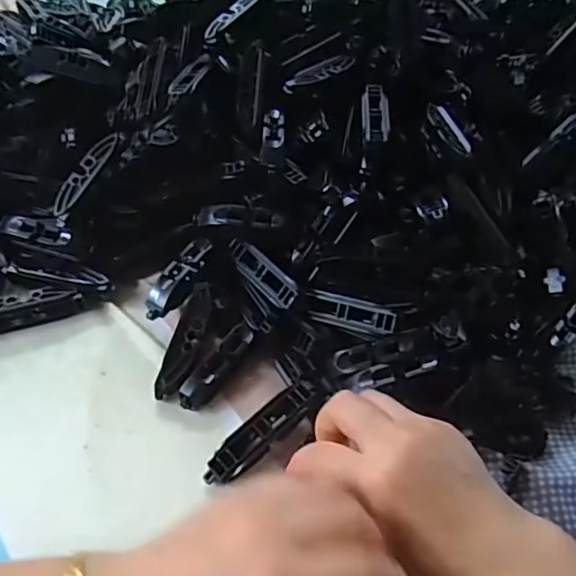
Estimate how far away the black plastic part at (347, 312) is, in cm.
36.6
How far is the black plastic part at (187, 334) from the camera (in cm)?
36.5
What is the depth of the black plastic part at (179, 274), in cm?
38.5
